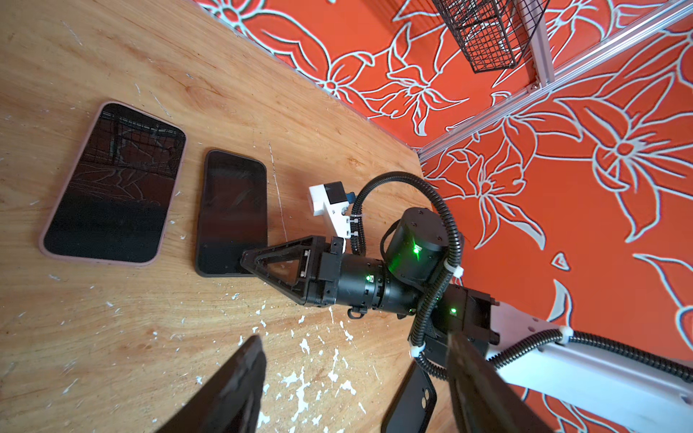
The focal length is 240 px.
Swinging the camera right or left: which one points it more away from the black-rimmed phone @ (232, 214)?
[a] right
[b] left
-> a
If a vertical crop line were drawn between the black-rimmed phone @ (232, 214) and the pink-cased phone @ (112, 183), which side, left or right, should you keep to retain the black-rimmed phone @ (232, 214)?
[a] left
[b] right
-> b
